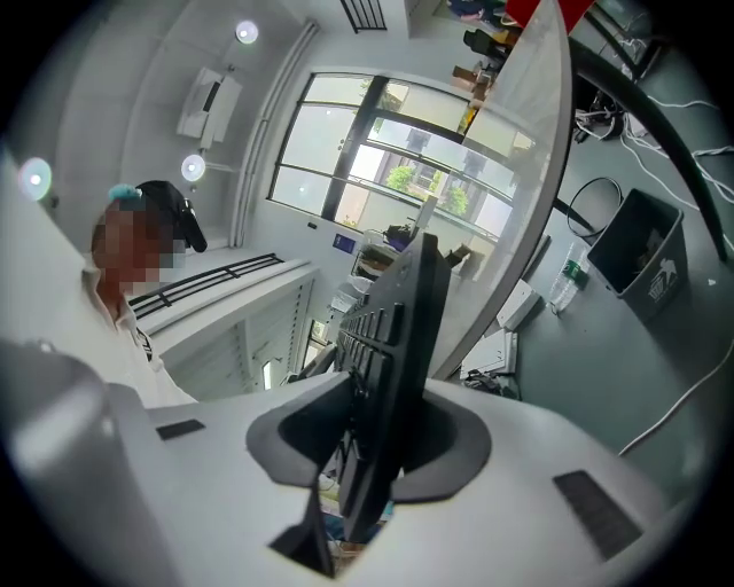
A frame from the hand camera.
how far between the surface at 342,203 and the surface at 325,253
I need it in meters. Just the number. 1.11
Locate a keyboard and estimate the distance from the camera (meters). 389,344, 0.08 m
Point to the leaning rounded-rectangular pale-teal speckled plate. Leaning rounded-rectangular pale-teal speckled plate not visible.
